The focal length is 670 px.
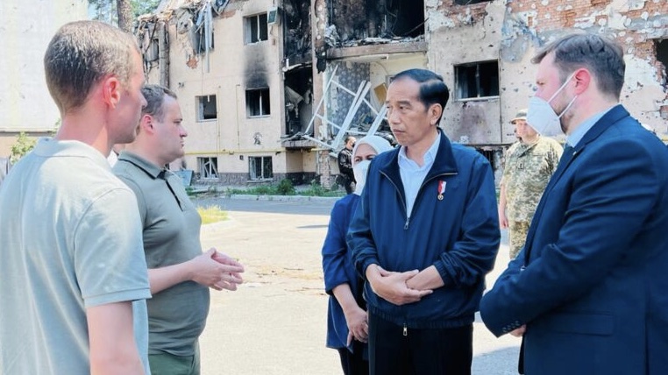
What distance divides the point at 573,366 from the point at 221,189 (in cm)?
2650

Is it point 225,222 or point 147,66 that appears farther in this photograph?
point 147,66

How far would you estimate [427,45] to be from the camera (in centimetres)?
2289

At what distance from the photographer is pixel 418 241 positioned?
320 cm

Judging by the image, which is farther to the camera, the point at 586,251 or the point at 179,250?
the point at 179,250

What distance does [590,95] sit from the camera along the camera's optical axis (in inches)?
101

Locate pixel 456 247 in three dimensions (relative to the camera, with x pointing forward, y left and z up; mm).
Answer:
(3150, -577, -284)

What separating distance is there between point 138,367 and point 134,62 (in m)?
0.85

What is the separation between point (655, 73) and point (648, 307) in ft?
60.3

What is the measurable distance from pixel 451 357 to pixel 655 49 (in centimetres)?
1818

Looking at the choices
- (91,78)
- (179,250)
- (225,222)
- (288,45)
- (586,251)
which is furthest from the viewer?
(288,45)

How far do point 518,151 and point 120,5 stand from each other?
16549 millimetres

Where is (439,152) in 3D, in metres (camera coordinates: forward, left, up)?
(3.36, -0.53, 0.18)

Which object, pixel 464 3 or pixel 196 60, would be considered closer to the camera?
pixel 464 3

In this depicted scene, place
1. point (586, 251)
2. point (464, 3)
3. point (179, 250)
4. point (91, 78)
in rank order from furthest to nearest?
point (464, 3) → point (179, 250) → point (586, 251) → point (91, 78)

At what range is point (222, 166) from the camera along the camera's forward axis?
3020 centimetres

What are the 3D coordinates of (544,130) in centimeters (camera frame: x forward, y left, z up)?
(307, -97, 26)

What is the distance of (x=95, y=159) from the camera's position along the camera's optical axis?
1.81 m

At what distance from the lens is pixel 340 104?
25.9 meters

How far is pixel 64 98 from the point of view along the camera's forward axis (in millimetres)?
1823

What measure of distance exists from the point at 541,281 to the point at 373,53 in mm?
22198

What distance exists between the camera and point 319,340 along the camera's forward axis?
622 cm

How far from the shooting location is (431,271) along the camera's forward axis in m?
3.09
